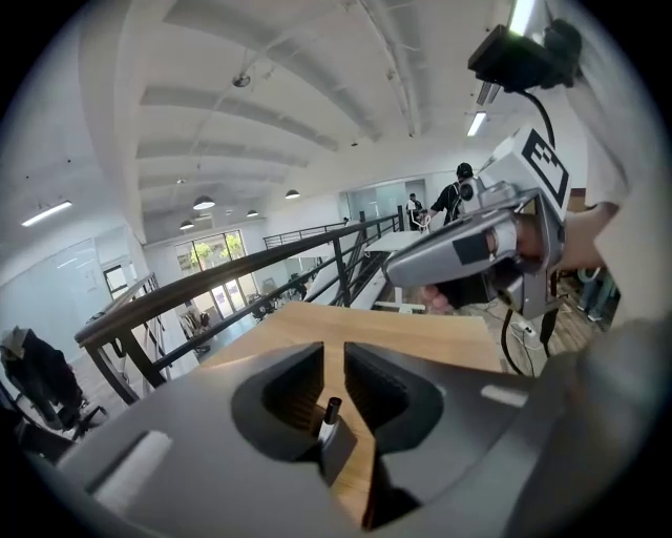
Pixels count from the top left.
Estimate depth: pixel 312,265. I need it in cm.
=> 727.4 cm.
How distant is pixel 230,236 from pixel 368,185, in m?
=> 5.857 m.
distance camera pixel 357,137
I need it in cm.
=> 404.6 cm.
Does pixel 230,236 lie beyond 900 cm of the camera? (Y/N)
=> N.
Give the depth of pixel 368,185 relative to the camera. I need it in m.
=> 4.849 m.
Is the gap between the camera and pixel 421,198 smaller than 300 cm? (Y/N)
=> N.
